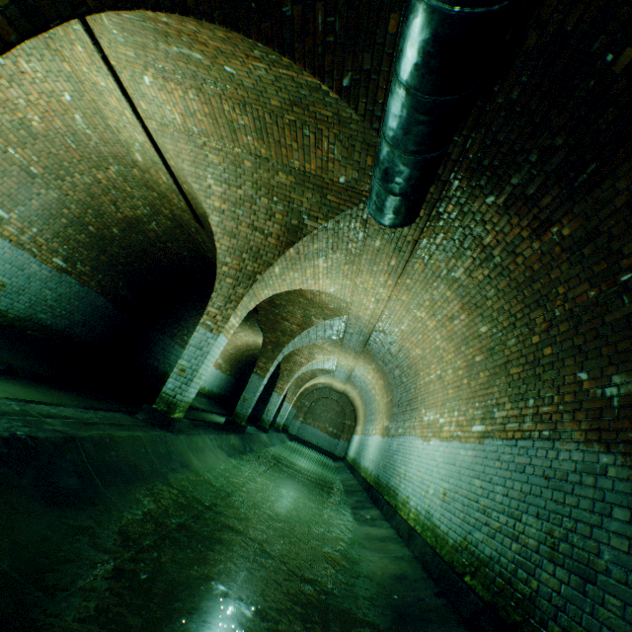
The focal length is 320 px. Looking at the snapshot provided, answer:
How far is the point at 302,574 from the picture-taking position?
3686 mm

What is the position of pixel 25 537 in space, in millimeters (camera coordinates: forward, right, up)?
(2012, -1851, -1411)

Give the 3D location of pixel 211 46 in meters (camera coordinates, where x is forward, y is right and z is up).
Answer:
(3.29, -1.08, 2.80)

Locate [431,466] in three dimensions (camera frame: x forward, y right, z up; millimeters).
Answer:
(5980, 2177, -2850)

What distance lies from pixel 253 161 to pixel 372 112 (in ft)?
7.52

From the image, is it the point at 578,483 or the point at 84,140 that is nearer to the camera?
the point at 578,483

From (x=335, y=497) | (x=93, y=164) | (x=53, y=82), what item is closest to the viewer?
(x=53, y=82)

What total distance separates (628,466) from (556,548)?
940 millimetres

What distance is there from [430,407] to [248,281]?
16.2 feet

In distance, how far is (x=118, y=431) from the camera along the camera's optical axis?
13.2ft

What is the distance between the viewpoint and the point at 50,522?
2.25 metres

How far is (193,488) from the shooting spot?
4320mm

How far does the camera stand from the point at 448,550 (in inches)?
166

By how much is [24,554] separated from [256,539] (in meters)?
2.74

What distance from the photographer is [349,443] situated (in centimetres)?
2311

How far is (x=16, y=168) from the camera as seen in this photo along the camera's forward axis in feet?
19.8

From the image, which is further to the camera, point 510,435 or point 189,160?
point 189,160

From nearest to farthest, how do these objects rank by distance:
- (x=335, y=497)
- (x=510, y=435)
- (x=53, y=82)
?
(x=510, y=435)
(x=53, y=82)
(x=335, y=497)

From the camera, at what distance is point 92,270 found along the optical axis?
28.3 ft

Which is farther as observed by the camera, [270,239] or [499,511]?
[270,239]

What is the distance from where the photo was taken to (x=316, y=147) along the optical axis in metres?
4.35

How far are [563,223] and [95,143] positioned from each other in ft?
25.9

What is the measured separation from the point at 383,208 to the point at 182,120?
376 centimetres
